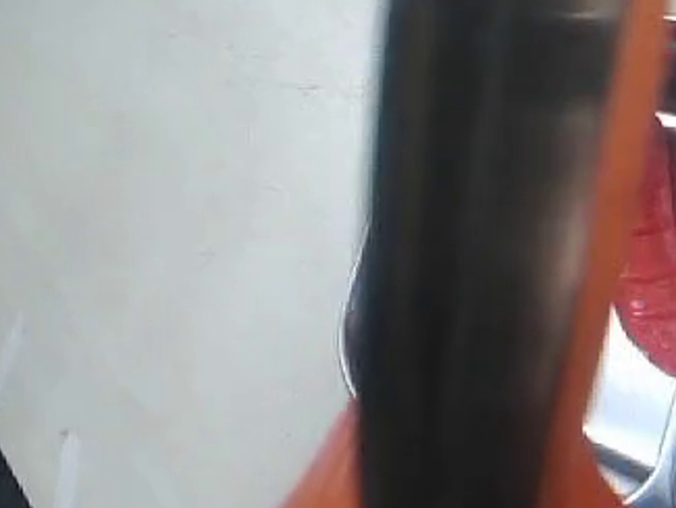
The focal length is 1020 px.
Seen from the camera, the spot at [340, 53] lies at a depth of 0.492 m.
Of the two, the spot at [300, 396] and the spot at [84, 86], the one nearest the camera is the spot at [300, 396].
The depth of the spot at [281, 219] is 0.502 m.
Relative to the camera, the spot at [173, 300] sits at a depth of 0.556 m.
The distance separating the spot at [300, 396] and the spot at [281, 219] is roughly 0.087 m.
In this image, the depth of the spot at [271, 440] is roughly 0.479 m.
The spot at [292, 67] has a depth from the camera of 0.518 m.
